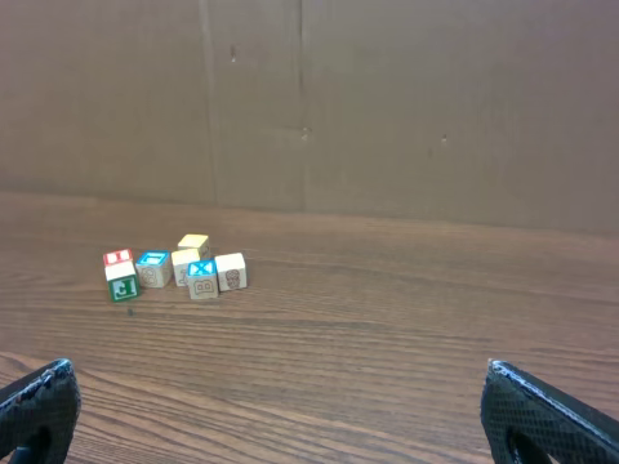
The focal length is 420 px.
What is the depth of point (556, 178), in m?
0.530
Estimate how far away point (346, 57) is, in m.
0.544
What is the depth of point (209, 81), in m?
0.613
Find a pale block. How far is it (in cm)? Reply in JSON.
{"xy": [194, 240], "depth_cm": 51.3}
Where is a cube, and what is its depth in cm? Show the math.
Position in the image: (201, 277)
Edges: (200, 260), (204, 298)
Apparent size = √((204 − 200)² + (298 − 260)²) = 38 px
Real size ≈ 4.0 cm
Distance = focal length × real size ÷ apparent size = 420 × 4.0 ÷ 38 = 44.2 cm
